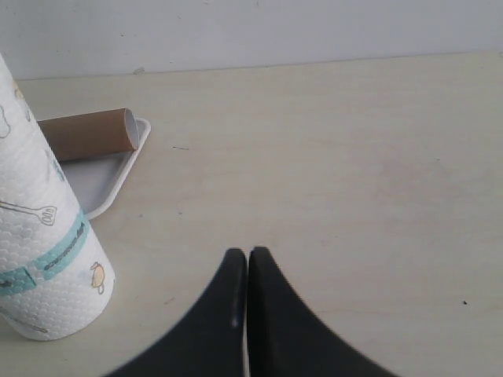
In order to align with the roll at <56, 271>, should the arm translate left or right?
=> From what I can see, left.
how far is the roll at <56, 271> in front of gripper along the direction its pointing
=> Still 12 cm.
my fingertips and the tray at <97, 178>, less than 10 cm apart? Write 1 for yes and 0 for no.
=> 0
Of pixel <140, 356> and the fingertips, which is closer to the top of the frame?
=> The fingertips are closer to the top edge than pixel <140, 356>.
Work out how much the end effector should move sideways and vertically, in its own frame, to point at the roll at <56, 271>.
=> Go 12 cm to the left and 8 cm down.
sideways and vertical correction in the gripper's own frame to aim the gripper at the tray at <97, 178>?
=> The sideways and vertical offset from the gripper's axis to the tray at <97, 178> is 17 cm to the left and 8 cm down.
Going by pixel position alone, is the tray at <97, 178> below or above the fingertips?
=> In the image, the tray at <97, 178> is above the fingertips.
